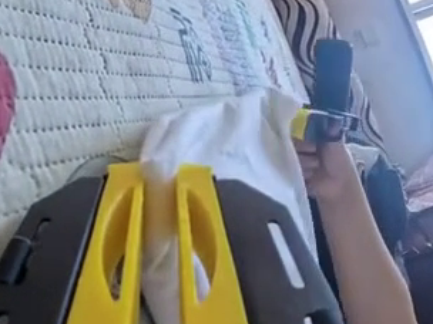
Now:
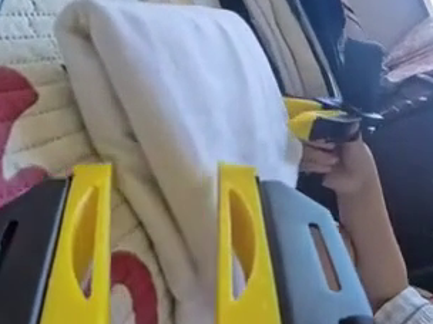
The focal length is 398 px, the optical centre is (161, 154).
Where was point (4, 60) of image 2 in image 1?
out of view
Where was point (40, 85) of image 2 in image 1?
out of view
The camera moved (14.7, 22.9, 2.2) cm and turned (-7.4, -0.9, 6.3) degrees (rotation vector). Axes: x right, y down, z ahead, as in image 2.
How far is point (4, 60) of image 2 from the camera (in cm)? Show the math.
In image 1: out of view, so can't triangulate
Estimated depth ≈ 18.3 cm
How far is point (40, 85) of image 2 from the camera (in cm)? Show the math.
In image 1: out of view, so can't triangulate
Estimated depth ≈ 19.8 cm
